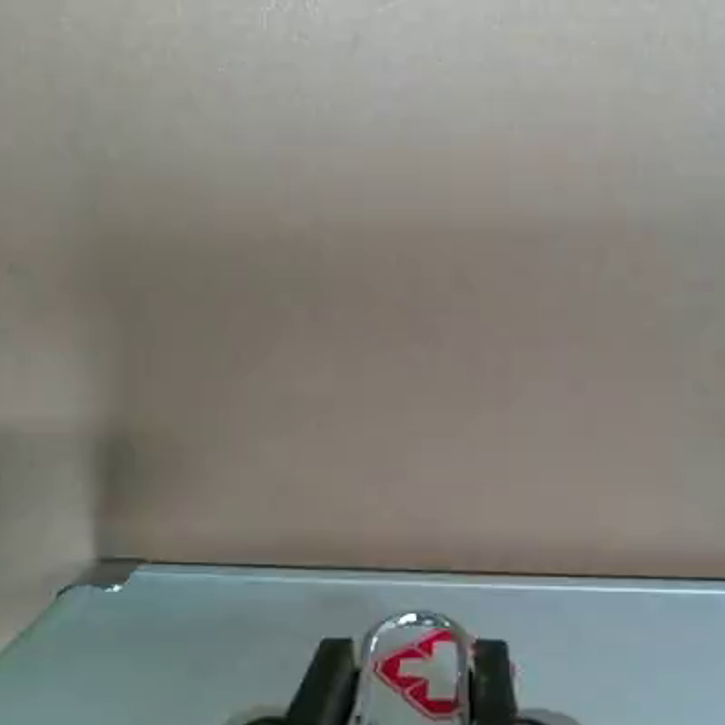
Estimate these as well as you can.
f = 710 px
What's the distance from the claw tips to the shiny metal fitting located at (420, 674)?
1.3 cm from the fingertips.
